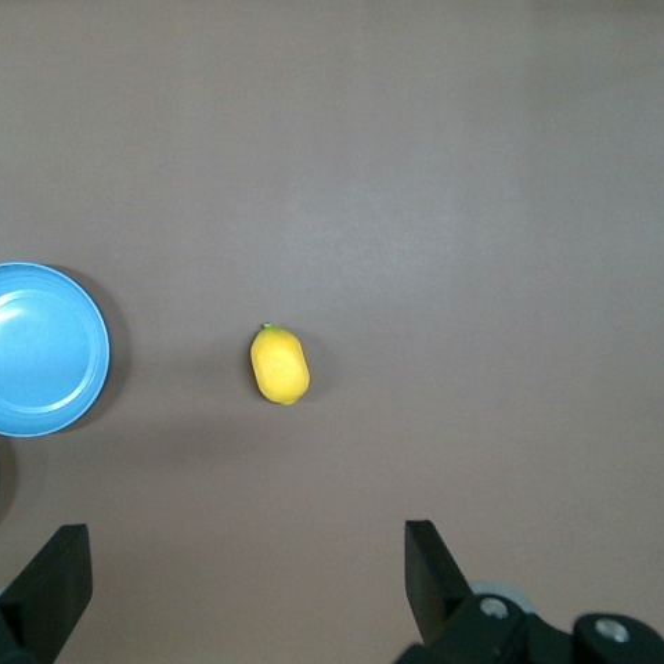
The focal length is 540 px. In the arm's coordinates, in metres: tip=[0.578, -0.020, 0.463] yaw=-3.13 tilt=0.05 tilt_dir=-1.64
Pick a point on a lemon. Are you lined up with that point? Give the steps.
Lemon: pixel (275, 352)
Where the gripper would land: (268, 364)
Offset right in the picture ~ 0.008 m
Offset up in the picture ~ 0.014 m
Picture right, in the arm's axes = (cos(yaw), sin(yaw)) = (cos(-3.13), sin(-3.13)) = (-1.000, -0.012)
Picture up, in the arm's axes = (-sin(yaw), cos(yaw)) = (0.012, -1.000)
Move = offset right * picture right + offset up * picture up = 0.008 * (-1.000, -0.012) + 0.014 * (0.012, -1.000) = (-0.008, -0.014) m
Goal = tip + move = (0.578, -0.020) + (-0.008, -0.014) = (0.570, -0.034) m
Length of the move = sqrt((-0.008)**2 + (-0.014)**2) = 0.016 m
Lined up (within 0.02 m)? 0.016 < 0.02, so yes
